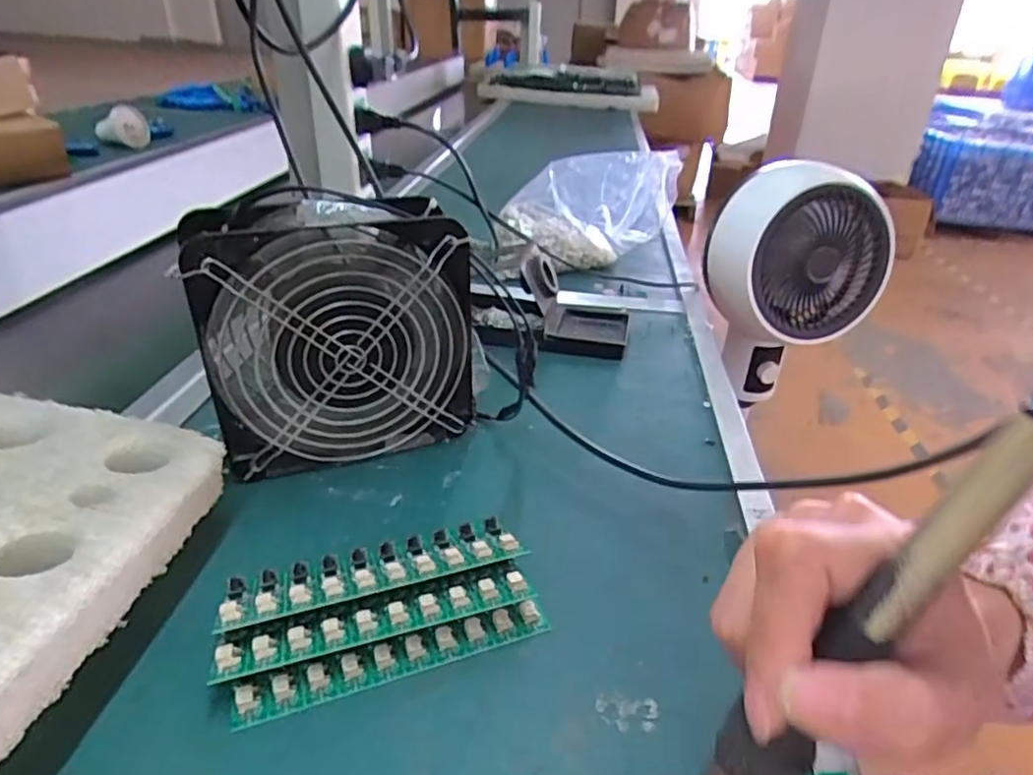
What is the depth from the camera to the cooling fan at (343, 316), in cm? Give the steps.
Opposite edges: (195, 335), (472, 335)
True size across the line of sight ≈ 16.7 cm
Apparent size = 472 - 195 = 277 px
Focal length ≈ 660 px
Depth = focal length · true size / apparent size = 660 · 16.7 / 277 = 39.8 cm
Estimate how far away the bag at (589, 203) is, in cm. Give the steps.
Opposite edges: (499, 213), (668, 212)
True size across the line of sight ≈ 19.1 cm
Apparent size = √((668 - 499)² + (213 - 212)²) = 169 px
Depth = focal length · true size / apparent size = 660 · 19.1 / 169 = 74.6 cm
